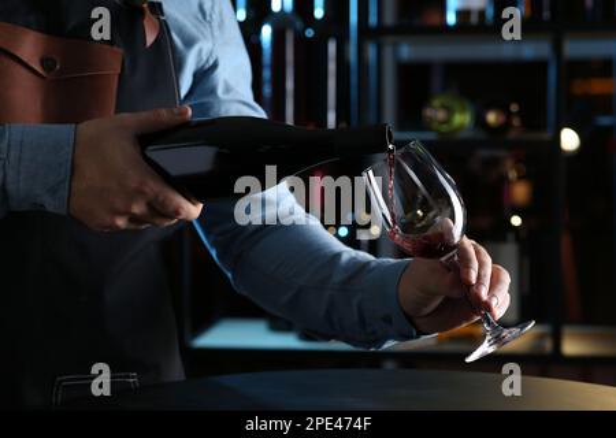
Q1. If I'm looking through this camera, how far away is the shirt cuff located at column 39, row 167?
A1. approximately 1.70 m

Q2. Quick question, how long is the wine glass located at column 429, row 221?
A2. approximately 0.26 m

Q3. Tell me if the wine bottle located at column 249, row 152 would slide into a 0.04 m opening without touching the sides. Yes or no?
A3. no

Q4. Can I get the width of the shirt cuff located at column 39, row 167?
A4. approximately 0.09 m

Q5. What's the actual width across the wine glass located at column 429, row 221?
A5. approximately 0.09 m

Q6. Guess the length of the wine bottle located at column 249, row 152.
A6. approximately 0.26 m

